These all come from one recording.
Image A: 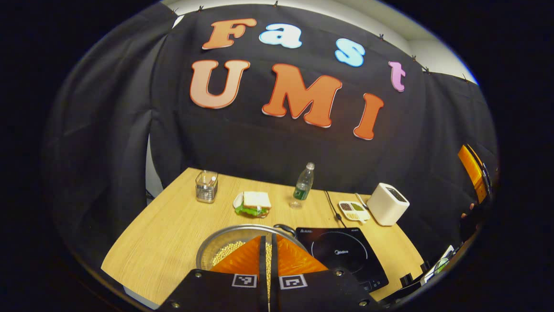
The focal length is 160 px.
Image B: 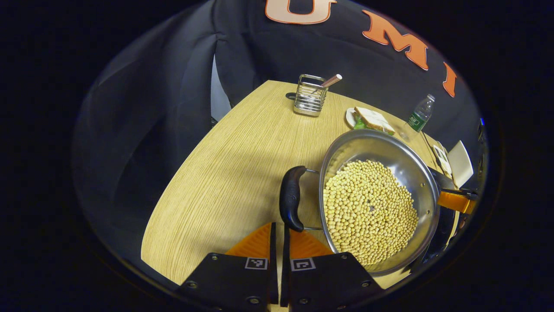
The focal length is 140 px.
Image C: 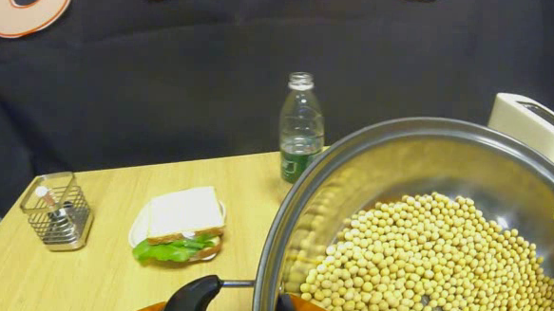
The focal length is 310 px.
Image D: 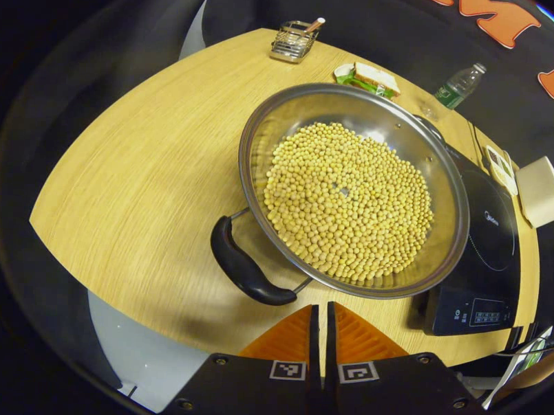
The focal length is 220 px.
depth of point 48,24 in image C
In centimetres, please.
35.6
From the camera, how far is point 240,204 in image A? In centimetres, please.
48.0
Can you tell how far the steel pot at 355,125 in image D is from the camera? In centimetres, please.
26.1
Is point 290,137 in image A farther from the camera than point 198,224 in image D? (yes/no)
Yes
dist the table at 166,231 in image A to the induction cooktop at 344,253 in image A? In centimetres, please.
50.3
